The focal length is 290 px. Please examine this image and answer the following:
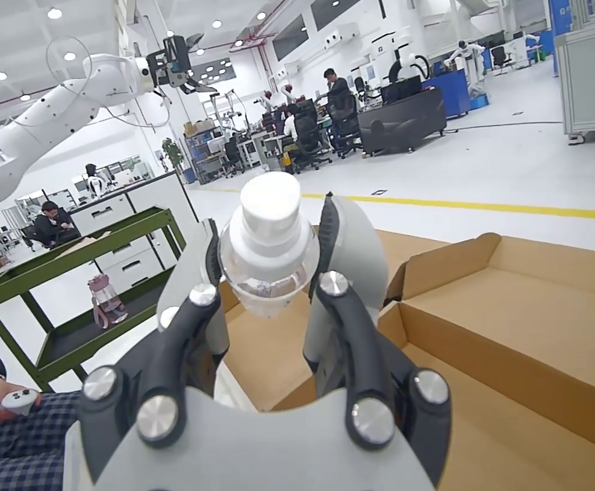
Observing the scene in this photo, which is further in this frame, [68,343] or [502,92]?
[502,92]

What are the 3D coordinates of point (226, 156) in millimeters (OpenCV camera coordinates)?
(-1647, -1967, 6189)

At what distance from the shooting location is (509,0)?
568.3cm

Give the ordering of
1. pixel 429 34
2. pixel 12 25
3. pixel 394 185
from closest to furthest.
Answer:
pixel 394 185 < pixel 12 25 < pixel 429 34

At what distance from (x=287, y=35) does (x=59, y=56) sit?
4.88 meters

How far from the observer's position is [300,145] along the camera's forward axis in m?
4.72

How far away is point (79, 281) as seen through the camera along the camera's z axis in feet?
10.44

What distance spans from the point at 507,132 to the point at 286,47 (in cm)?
558.6

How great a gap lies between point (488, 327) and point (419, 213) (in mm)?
1899

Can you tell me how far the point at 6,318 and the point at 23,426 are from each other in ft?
11.12

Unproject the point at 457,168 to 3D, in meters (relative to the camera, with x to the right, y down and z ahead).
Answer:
(1.458, -0.695, 2.650)

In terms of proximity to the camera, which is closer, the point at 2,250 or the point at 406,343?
the point at 406,343

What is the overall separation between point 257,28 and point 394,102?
4.92 m

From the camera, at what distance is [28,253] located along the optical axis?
4746mm

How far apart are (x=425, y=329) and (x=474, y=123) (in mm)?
4788

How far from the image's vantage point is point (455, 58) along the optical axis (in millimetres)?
5181

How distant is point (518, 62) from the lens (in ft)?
20.17

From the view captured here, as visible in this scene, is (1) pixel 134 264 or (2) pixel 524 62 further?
(2) pixel 524 62

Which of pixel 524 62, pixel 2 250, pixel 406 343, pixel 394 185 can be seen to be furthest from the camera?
pixel 524 62

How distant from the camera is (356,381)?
68mm

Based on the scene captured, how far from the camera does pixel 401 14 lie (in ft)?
17.07

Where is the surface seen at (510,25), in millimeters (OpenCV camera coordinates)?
(4764, -4851, 5908)

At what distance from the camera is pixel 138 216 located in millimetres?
1263
